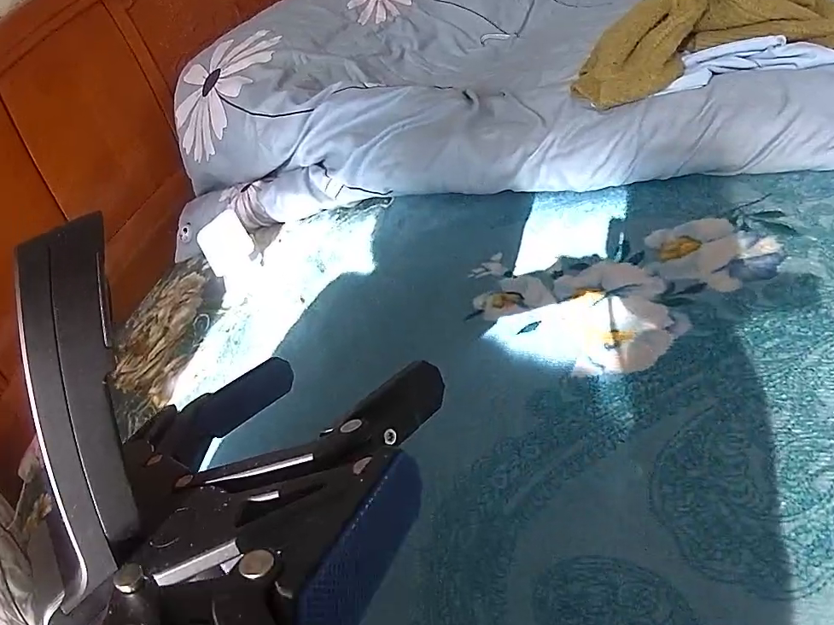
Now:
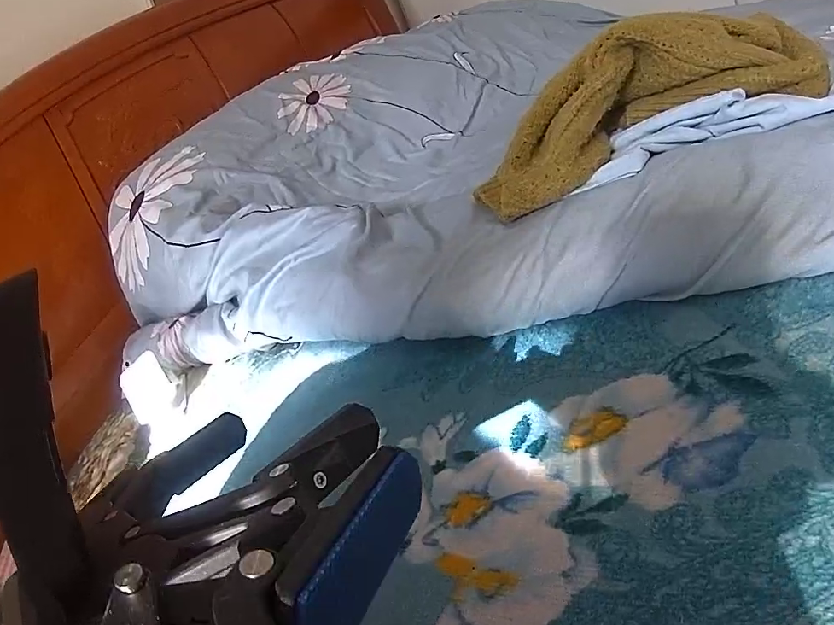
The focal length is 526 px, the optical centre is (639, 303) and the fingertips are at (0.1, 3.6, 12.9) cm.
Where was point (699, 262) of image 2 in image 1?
[749, 152]
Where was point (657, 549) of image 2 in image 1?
[728, 312]
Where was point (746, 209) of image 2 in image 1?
[784, 121]
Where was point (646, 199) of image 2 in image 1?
[714, 106]
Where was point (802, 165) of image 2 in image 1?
[823, 97]
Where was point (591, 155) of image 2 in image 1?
[671, 69]
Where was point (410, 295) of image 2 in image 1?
[522, 158]
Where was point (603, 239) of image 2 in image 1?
[683, 129]
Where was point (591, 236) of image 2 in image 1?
[673, 127]
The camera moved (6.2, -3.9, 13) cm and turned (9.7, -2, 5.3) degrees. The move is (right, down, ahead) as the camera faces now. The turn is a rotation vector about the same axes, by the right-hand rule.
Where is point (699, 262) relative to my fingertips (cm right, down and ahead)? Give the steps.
In image 1: (749, 152)
Lens distortion: too large to triangulate
Depth ~ 28.5 cm
Right of the camera = (x - centre x) * depth / focal length = (699 - 639) * 28.5 / 526 = 3.3 cm
Down from the camera = (y - centre y) * depth / focal length = (262 - 303) * 28.5 / 526 = -2.2 cm
Offset = (right, down, depth) - fingertips = (3.3, -2.2, 28.5) - (0.1, 3.6, 12.9) = (3.2, -5.8, 15.6) cm
Between the fingers? no
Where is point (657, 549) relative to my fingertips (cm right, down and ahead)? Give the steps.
In image 1: (728, 312)
Lens distortion: too large to triangulate
Depth ~ 18.3 cm
Right of the camera ~ 0.7 cm
Down from the camera ~ 9.3 cm
Offset = (right, down, depth) - fingertips = (0.7, 9.3, 18.3) - (0.1, 3.6, 12.9) = (0.6, 5.7, 5.4) cm
Between the fingers? no
